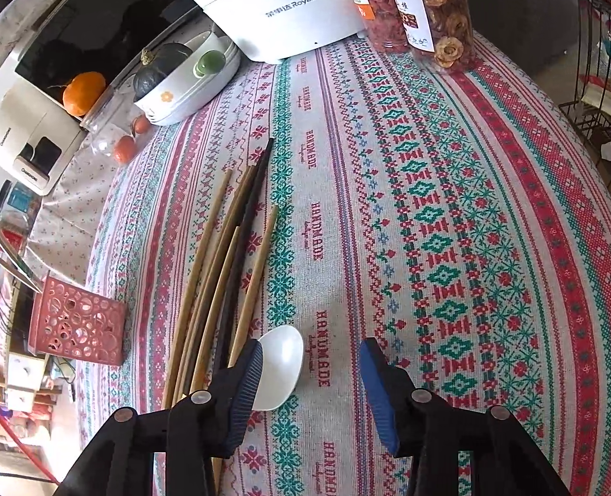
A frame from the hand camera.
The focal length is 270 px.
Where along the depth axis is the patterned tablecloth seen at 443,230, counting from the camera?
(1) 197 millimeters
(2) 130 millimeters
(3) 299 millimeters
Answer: 2
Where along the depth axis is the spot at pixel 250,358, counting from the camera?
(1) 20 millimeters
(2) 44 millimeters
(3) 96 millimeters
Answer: 3
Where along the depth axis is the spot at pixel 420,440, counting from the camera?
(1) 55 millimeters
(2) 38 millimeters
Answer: 1
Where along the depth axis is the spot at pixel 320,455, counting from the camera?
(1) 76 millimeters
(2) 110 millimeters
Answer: 2
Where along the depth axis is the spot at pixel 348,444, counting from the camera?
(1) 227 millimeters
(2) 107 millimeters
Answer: 2
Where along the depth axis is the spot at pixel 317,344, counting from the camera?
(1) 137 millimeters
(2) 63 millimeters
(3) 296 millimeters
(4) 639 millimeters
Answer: 1
